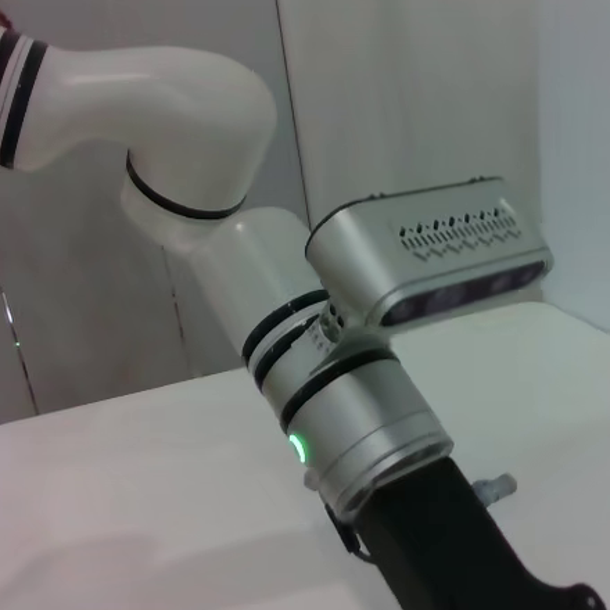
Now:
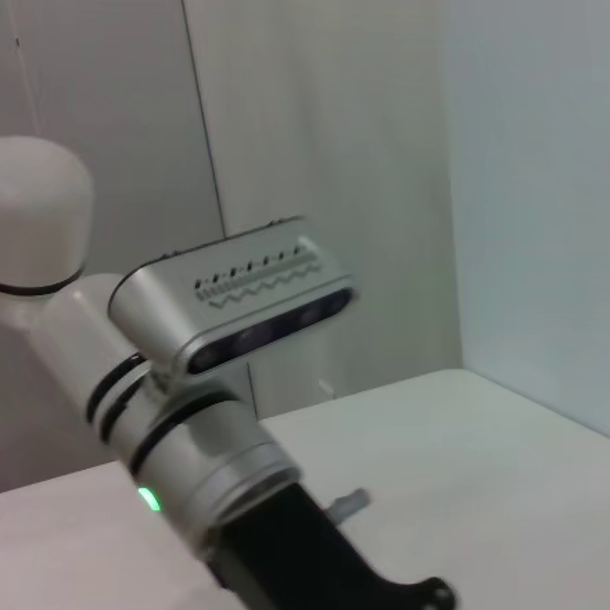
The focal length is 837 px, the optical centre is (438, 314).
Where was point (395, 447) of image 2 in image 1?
[474, 376]
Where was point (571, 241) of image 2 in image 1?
out of view
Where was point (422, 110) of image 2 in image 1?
[508, 31]
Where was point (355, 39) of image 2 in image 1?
out of view
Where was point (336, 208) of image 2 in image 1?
[414, 135]
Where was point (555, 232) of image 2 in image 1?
out of view
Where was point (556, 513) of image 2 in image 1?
out of view
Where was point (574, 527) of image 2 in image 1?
out of view
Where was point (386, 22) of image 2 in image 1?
out of view
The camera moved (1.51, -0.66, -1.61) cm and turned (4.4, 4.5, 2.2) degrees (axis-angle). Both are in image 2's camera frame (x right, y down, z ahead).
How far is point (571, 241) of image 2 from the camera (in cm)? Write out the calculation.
Same point in image 1: out of view, so can't triangulate
Estimated depth ≈ 71.6 cm
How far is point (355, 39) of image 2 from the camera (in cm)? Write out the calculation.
Same point in image 1: out of view, so can't triangulate
Estimated depth ≈ 132.7 cm
